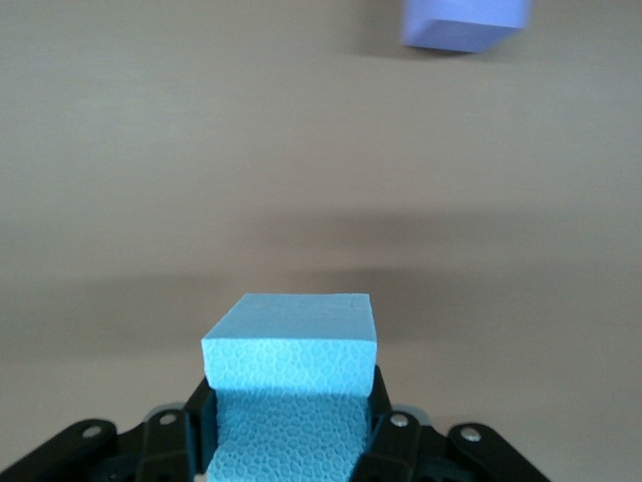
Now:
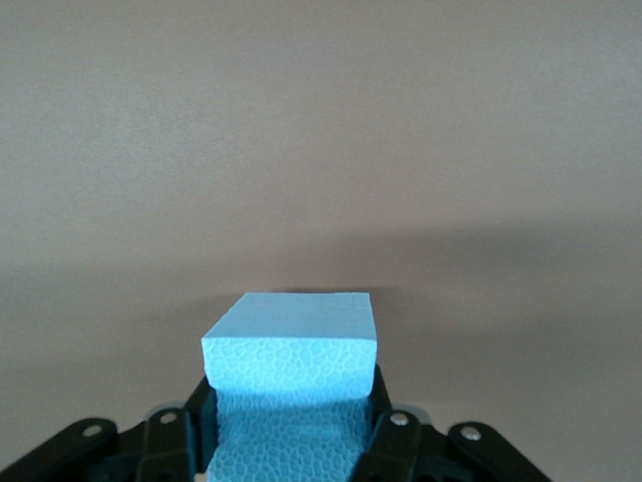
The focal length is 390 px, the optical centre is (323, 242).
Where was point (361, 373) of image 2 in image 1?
moved
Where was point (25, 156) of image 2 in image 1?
[286, 176]
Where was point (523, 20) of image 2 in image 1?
[605, 124]
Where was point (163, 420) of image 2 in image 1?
on the gripper
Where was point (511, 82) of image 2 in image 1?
[592, 160]
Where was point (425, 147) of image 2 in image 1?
[539, 194]
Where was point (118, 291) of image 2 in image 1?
[334, 271]
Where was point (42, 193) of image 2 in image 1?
[294, 202]
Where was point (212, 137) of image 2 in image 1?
[413, 175]
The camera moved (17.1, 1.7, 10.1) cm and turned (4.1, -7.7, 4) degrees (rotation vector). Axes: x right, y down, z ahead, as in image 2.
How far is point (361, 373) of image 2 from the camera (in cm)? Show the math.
In image 1: it moved, so can't triangulate
Depth by eye ≈ 12.6 cm
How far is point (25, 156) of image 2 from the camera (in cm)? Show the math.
In image 1: (286, 176)
Lens distortion: small
Without the rotation = (286, 176) rotated by (-4.1, 7.7, -4) degrees = (335, 206)
Disparity in x = 335 − 25 = 310 px
Pixels from centre = 335 − 323 = 12 px
Depth = (focal length × move right − pixels from centre × move ahead) / disparity = (390 × 17.1 − 12 × 10.1) / 310 = (6669 − 121.2) / 310 = 6547.8 / 310 = 21.1 cm
